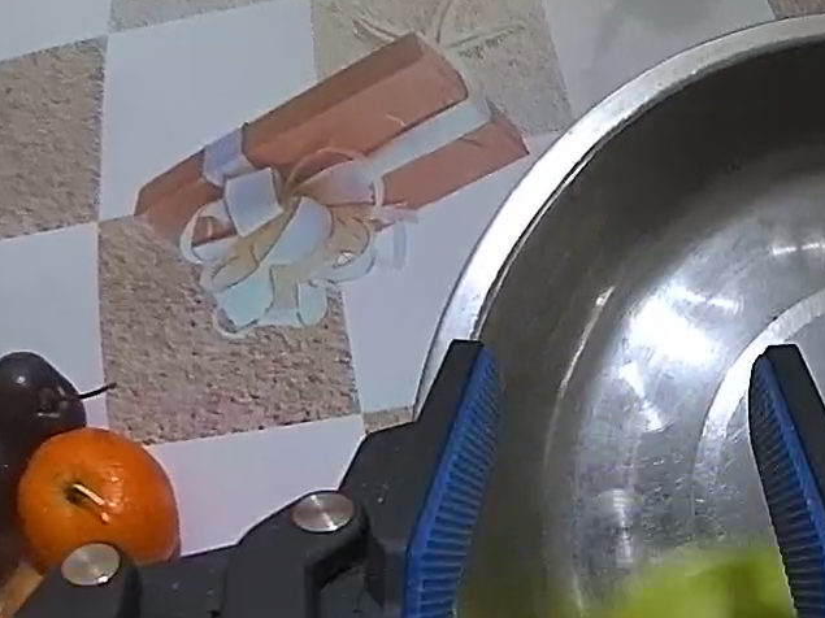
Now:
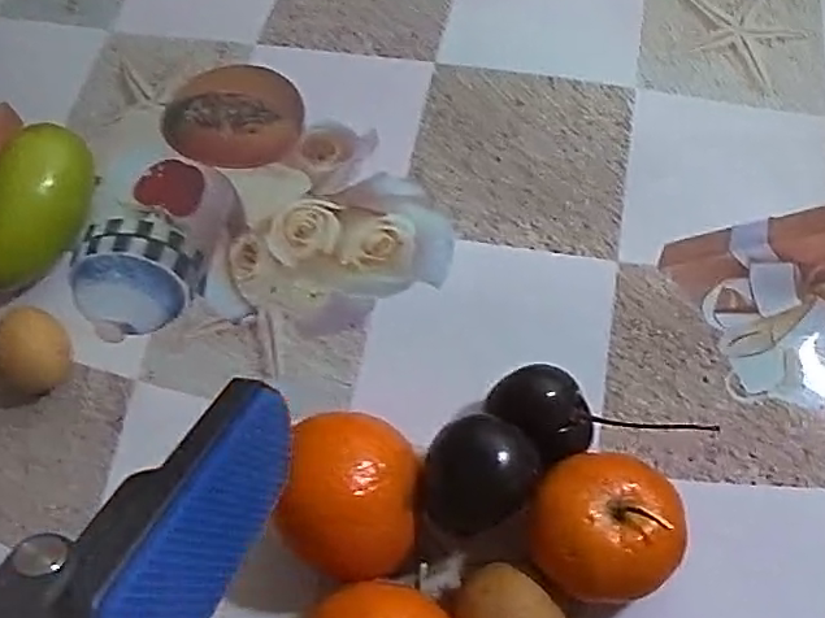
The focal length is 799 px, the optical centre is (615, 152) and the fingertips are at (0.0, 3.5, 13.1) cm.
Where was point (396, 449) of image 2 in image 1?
out of view
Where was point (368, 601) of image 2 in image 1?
out of view
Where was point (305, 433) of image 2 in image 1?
out of view
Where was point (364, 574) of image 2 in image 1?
out of view
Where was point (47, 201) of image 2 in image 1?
out of view
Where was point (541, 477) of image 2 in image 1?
[22, 468]
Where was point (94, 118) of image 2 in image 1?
out of view
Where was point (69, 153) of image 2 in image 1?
out of view
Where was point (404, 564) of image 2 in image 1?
out of view
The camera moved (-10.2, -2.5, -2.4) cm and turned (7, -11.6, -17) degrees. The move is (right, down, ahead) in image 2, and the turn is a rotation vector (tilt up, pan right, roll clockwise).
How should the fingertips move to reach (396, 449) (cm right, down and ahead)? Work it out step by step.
Match in image 1: out of view, so can't triangulate
Depth by eye ≈ 16.5 cm
Right of the camera ≈ -4.9 cm
Down from the camera ≈ 6.6 cm
Offset = (right, down, depth) - fingertips = (-4.9, 6.6, 16.5) - (0.0, 3.5, 13.1) = (-4.9, 3.1, 3.4) cm
Would closing now pinch that exact spot? no
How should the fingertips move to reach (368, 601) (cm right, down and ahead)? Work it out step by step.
Match in image 1: out of view, so can't triangulate
Depth by eye ≈ 14.3 cm
Right of the camera ≈ -5.2 cm
Down from the camera ≈ 9.4 cm
Offset = (right, down, depth) - fingertips = (-5.2, 9.4, 14.3) - (0.0, 3.5, 13.1) = (-5.2, 5.9, 1.2) cm
Would closing now pinch that exact spot? no
